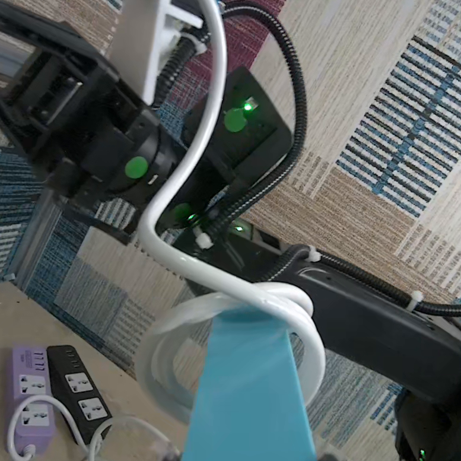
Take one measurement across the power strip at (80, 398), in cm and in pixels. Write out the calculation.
Actual span: about 14.7 cm
Endpoints: (51, 346), (96, 428)
Apparent span = sqrt((96 - 51)^2 + (428 - 346)^2) = 94 px
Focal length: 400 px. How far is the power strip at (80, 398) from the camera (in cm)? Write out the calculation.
Distance from the camera = focal length * actual span / apparent span = 400 * 14.7 / 94 = 62.6 cm
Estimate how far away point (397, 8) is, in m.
0.611
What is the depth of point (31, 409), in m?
0.517
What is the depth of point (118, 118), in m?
0.215
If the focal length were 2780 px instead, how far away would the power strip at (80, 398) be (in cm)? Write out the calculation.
Distance from the camera = focal length * actual span / apparent span = 2780 * 14.7 / 94 = 434.7 cm
